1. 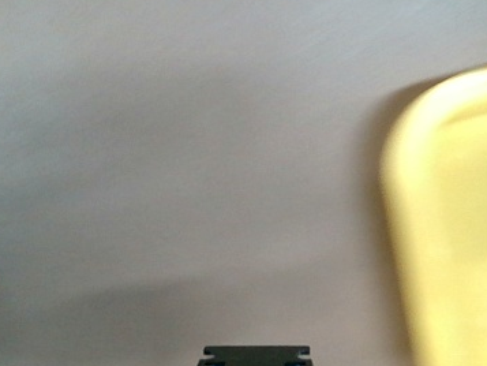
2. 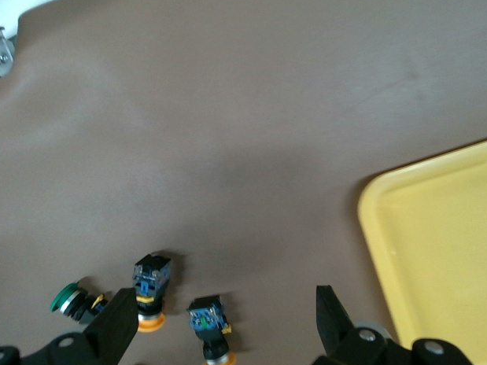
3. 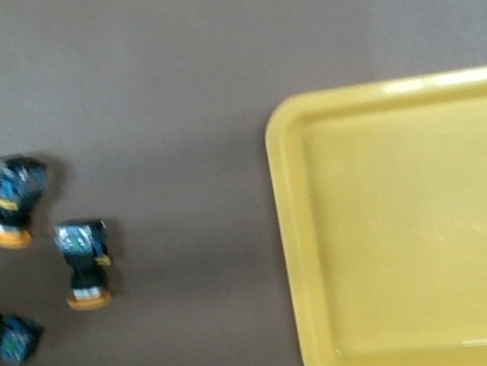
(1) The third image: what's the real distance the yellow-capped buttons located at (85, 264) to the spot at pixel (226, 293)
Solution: Taking depth into account, the yellow-capped buttons located at (85, 264) and the spot at pixel (226, 293) are 0.130 meters apart.
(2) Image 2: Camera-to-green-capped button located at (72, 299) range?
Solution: The photo places the green-capped button located at (72, 299) at a depth of 0.363 meters.
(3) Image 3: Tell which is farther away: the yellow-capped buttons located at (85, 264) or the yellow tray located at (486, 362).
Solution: Of the yellow-capped buttons located at (85, 264) and the yellow tray located at (486, 362), the one farther from the camera is the yellow-capped buttons.
